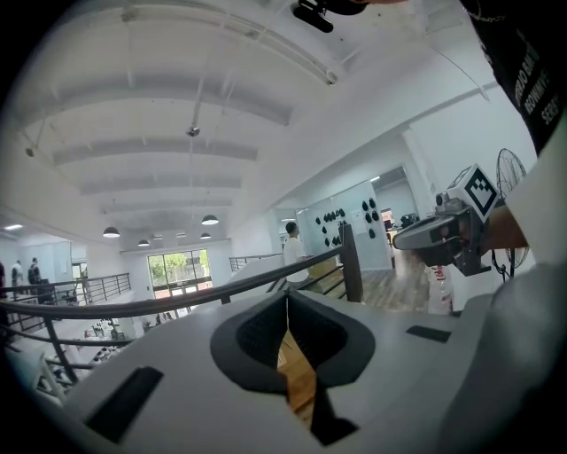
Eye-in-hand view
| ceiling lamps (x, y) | [209, 219] |
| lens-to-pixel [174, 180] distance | 3.32 m |
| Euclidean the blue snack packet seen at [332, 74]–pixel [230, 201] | not in frame |
